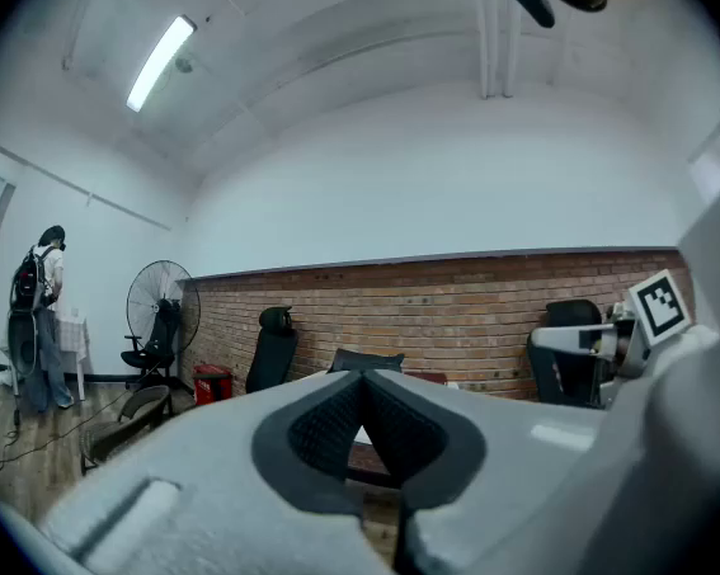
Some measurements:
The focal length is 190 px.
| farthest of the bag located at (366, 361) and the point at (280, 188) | point at (280, 188) |
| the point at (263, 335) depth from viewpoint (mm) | 1287 |
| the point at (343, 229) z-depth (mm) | 1134 |
